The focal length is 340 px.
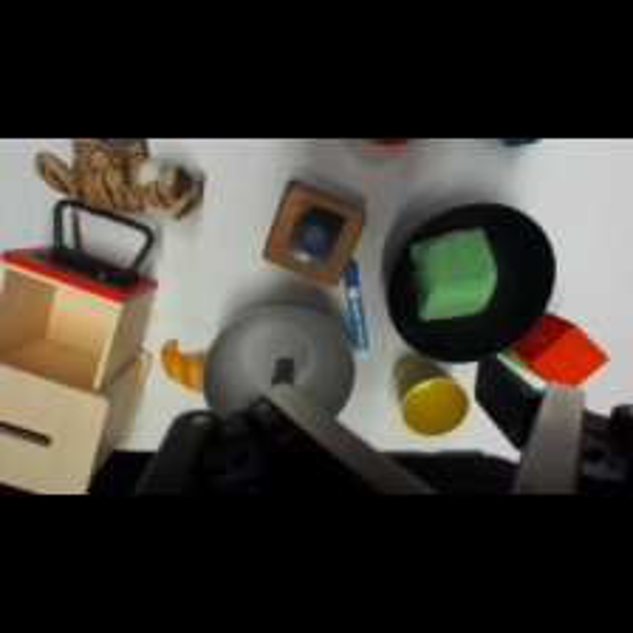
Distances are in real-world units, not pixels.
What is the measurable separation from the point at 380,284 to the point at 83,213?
35.4 centimetres

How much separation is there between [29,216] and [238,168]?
9.69 inches

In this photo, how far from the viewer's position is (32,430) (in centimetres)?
39.5

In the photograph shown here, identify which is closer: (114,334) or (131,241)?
(114,334)

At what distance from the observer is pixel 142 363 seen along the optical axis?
1.464 ft

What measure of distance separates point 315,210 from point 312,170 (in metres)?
0.054

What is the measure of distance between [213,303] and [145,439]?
0.240m

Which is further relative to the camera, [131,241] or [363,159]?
[131,241]

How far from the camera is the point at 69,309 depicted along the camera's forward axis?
422 millimetres

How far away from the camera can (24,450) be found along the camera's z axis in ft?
1.207

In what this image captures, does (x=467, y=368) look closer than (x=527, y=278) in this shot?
No

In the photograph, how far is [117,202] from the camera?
13.20 inches

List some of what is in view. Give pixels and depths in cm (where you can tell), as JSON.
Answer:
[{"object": "grey bowl", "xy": [278, 363]}, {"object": "black bowl", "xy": [527, 303], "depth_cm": 38.1}, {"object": "blue pen", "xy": [354, 303], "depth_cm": 41.4}, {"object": "wooden block", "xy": [315, 233], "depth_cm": 36.3}]

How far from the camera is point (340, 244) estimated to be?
367mm

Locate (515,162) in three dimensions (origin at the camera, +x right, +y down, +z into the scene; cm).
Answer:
(21.6, -17.4, 37.3)

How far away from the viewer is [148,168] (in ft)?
1.064

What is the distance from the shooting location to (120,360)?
0.392 m

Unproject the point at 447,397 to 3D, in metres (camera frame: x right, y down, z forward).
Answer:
(0.165, 0.097, 0.433)
